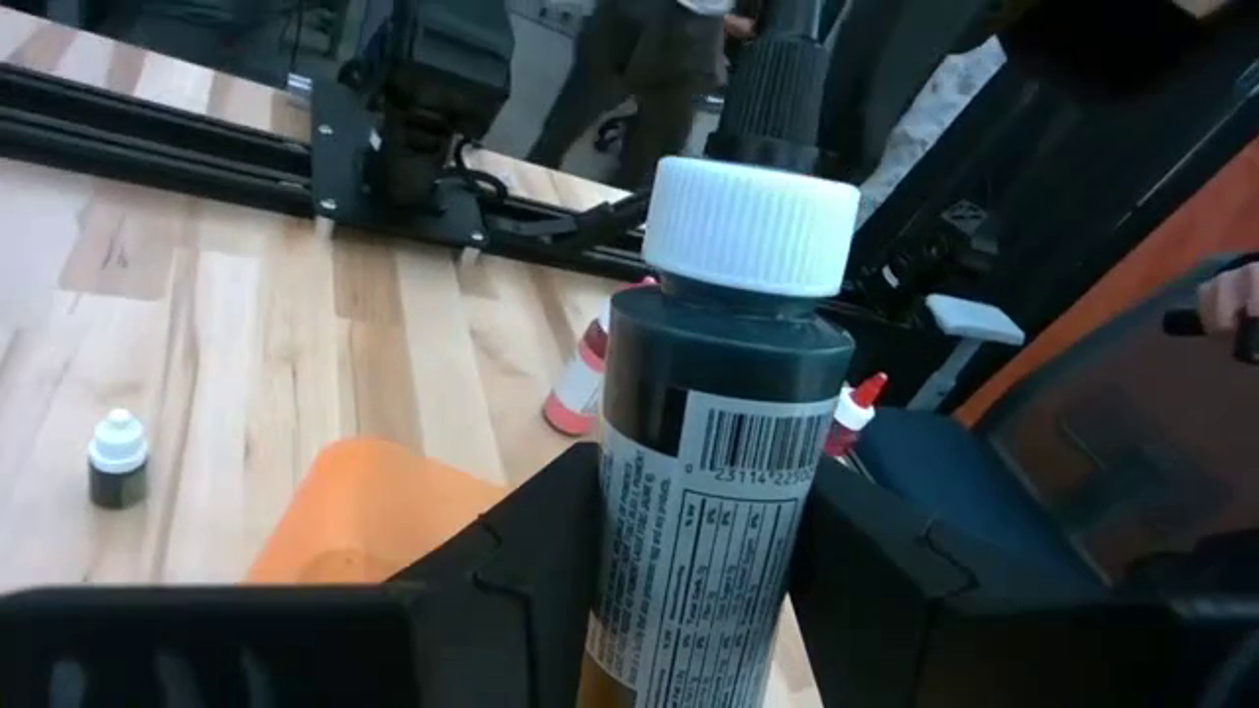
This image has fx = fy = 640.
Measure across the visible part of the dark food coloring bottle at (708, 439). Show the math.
Real size ≈ 3.0 cm
Endpoints: (600, 429), (821, 450)
Apparent size = √((821 − 600)² + (450 − 429)²) = 222 px
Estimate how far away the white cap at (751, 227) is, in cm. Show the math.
Real size ≈ 2.6 cm
Endpoints: (650, 211), (848, 244)
Apparent size = √((848 − 650)² + (244 − 211)²) = 201 px
Distance = focal length × real size ÷ apparent size = 640 × 2.6 ÷ 201 = 8.3 cm
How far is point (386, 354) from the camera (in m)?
0.400
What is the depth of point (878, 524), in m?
0.073
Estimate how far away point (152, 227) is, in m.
0.384
